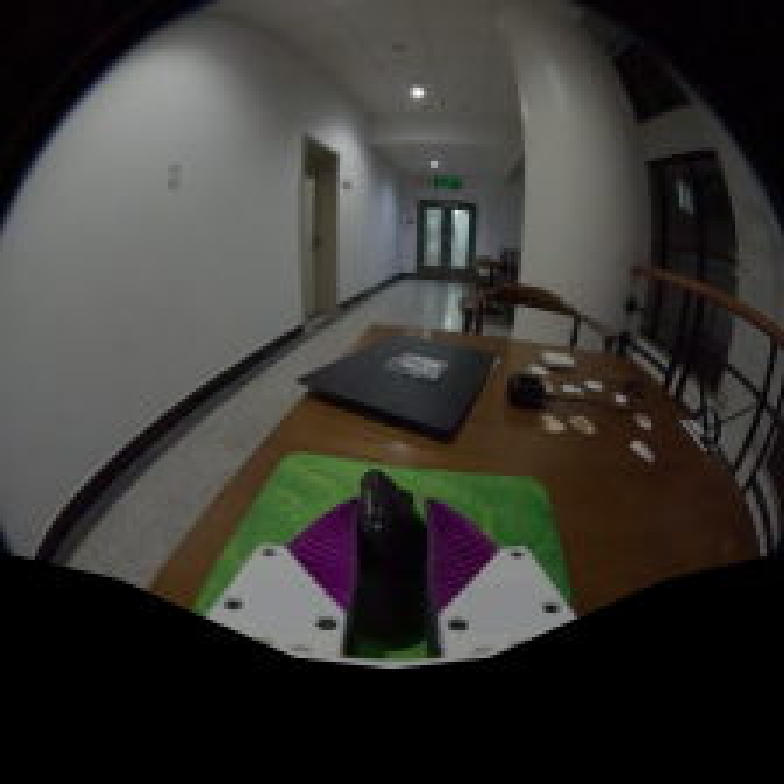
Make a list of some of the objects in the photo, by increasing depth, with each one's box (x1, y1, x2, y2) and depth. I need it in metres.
green mat: [196, 452, 570, 658]; 0.258 m
small white piece: [542, 413, 567, 434]; 0.360 m
small white piece: [570, 416, 595, 434]; 0.360 m
black power adapter: [508, 374, 546, 410]; 0.389 m
black laptop: [298, 336, 497, 438]; 0.428 m
wooden chair: [458, 284, 620, 354]; 1.210 m

